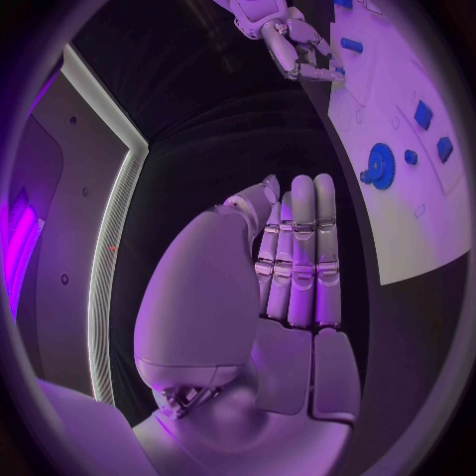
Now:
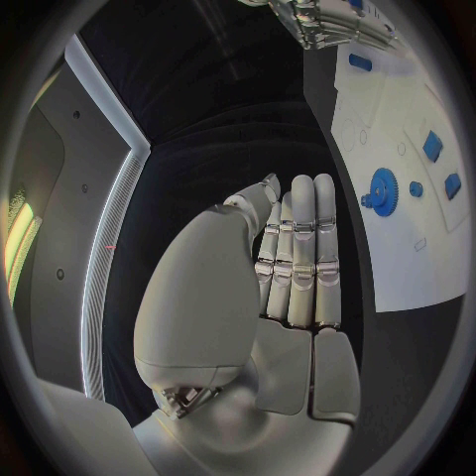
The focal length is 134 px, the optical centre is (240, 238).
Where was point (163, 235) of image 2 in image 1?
[165, 230]
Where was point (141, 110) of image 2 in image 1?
[137, 110]
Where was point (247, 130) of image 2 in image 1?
[245, 121]
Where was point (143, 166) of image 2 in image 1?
[142, 165]
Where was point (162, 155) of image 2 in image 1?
[160, 152]
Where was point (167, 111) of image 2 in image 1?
[163, 109]
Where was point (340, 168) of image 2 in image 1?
[339, 150]
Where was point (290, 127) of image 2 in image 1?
[287, 115]
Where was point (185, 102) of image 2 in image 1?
[182, 98]
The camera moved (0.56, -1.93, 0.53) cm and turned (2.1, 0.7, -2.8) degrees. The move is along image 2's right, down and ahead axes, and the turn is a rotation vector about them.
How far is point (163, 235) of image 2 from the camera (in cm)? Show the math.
Match in image 1: (165, 230)
Lens distortion: too large to triangulate
Depth by eye ≈ 73.7 cm
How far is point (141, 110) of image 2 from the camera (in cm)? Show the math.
Match in image 1: (137, 110)
Lens distortion: too large to triangulate
Depth by eye ≈ 106.6 cm
